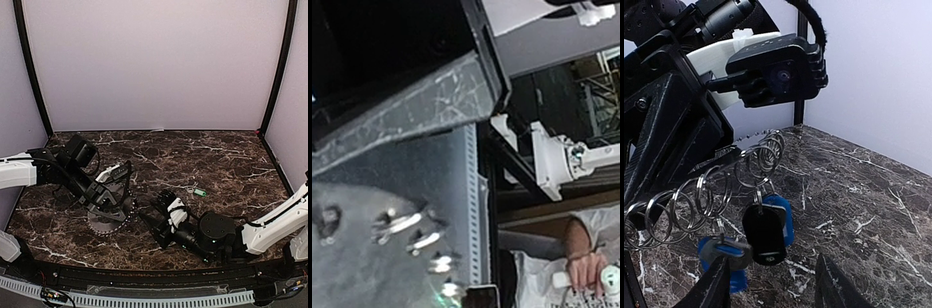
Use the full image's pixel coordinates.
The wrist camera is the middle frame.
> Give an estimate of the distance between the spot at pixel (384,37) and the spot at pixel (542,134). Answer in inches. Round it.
36 in
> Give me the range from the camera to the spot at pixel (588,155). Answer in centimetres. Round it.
101 cm
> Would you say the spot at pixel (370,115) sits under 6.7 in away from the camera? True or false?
true
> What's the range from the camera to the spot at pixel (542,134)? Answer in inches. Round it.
41 in
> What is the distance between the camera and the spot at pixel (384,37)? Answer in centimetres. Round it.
15 cm
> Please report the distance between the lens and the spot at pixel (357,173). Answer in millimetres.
442 mm
